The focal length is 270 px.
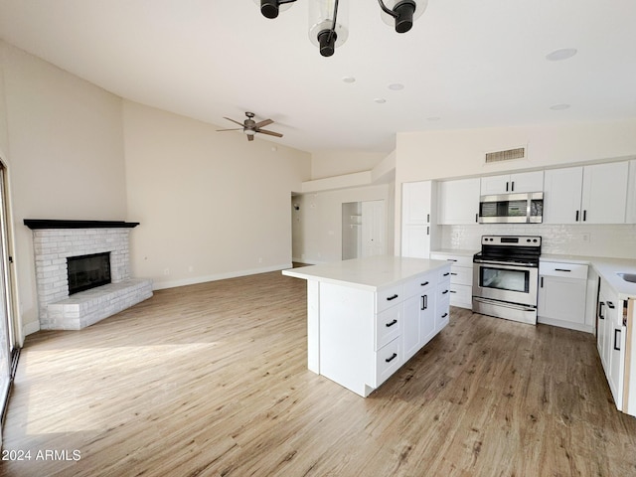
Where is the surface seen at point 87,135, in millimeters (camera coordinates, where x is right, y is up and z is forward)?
(-3680, 1645, 4340)

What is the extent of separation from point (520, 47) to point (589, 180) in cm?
236

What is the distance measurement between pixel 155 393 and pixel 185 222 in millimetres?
4335

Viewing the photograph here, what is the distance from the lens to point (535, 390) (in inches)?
87.0

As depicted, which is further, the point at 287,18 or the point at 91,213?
the point at 91,213

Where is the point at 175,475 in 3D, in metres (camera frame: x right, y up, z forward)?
(-0.76, -1.27, 1.45)

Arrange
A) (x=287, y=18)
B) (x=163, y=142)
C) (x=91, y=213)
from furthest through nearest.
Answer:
(x=163, y=142), (x=91, y=213), (x=287, y=18)

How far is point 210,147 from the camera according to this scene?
621cm

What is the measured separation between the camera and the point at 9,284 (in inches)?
123

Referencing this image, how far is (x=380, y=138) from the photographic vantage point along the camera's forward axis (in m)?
5.43

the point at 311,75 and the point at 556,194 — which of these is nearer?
the point at 311,75

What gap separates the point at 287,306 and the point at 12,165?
3991 mm

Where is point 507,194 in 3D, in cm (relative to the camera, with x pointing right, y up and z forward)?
(278, 65, 399)

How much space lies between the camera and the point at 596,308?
323 centimetres

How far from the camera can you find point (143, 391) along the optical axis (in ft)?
7.27

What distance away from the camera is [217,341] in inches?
123

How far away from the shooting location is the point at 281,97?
12.7 feet

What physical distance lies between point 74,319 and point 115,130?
331cm

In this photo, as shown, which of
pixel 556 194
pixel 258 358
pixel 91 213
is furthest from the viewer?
pixel 91 213

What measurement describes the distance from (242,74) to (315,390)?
3.52 m

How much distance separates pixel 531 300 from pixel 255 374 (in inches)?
141

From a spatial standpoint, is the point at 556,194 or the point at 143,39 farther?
the point at 556,194

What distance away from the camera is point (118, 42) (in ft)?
9.75
